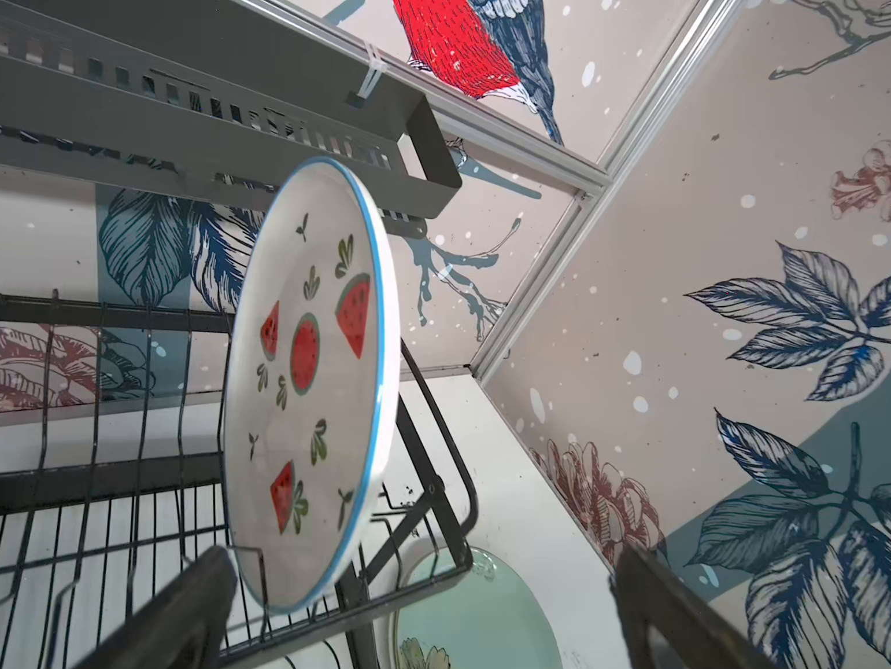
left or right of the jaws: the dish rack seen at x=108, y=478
left

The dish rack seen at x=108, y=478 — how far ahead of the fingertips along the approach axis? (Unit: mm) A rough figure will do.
around 207 mm

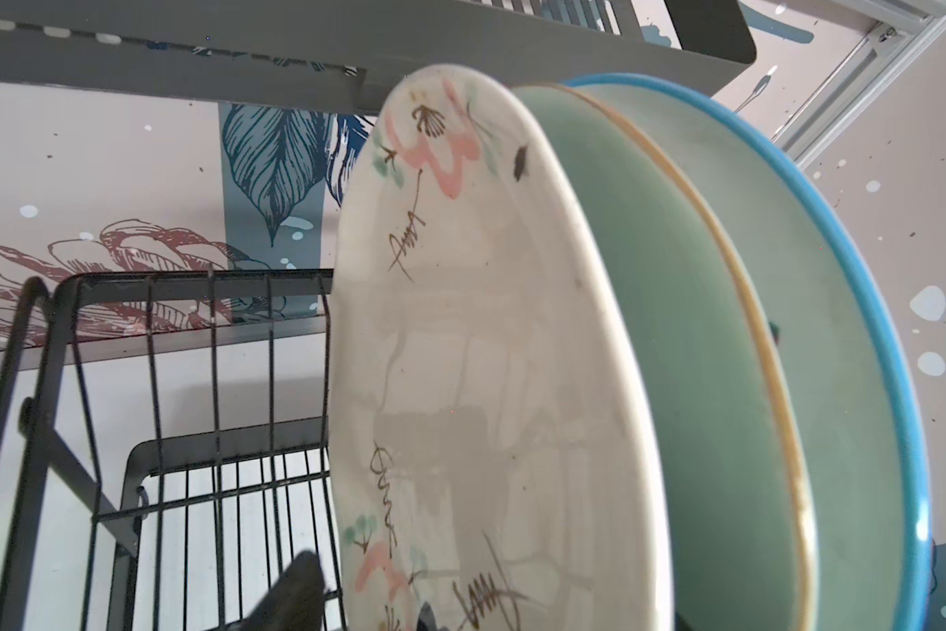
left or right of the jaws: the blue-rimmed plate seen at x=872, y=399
right

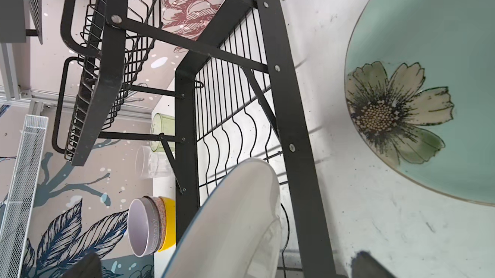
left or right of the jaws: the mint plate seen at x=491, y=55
right

